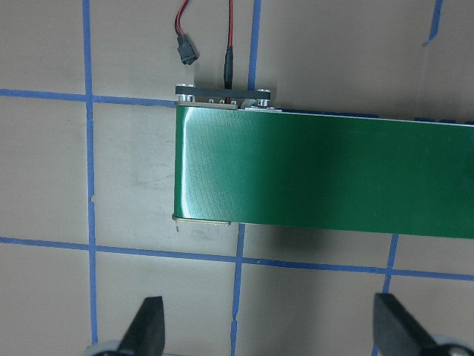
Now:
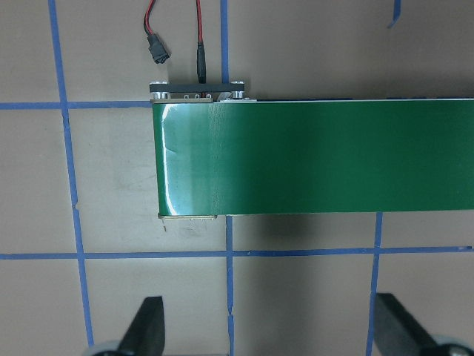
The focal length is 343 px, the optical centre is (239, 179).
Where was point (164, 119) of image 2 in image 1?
[186, 122]
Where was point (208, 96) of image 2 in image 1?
[233, 102]
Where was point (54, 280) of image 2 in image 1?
[64, 269]
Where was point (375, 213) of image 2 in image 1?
[390, 235]
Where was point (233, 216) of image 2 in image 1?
[246, 225]
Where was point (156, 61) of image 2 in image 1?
[184, 62]
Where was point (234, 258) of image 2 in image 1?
[243, 265]
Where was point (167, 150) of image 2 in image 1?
[187, 152]
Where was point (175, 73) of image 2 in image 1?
[202, 75]
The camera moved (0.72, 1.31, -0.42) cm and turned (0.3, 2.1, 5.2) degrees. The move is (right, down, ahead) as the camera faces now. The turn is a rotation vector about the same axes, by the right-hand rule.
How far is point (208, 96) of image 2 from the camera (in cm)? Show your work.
Same point in image 1: (233, 102)
Lens distortion: small
Without the rotation = (233, 102) rotated by (-0.3, -2.1, -5.2) degrees = (214, 105)
Parallax in y = 105 − 96 = 9 px, too small to triangulate
Estimated depth ≈ 44.4 cm
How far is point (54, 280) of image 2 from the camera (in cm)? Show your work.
Same point in image 1: (64, 269)
Lens distortion: small
Without the rotation = (64, 269) rotated by (-0.3, -2.1, -5.2) degrees = (57, 289)
Parallax in y = 289 − 280 = 9 px, too small to triangulate
Estimated depth ≈ 56.6 cm
